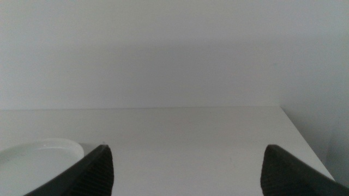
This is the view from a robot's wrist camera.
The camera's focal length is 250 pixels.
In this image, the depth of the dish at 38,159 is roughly 44.8 cm.
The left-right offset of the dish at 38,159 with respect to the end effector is 25.4 cm left.
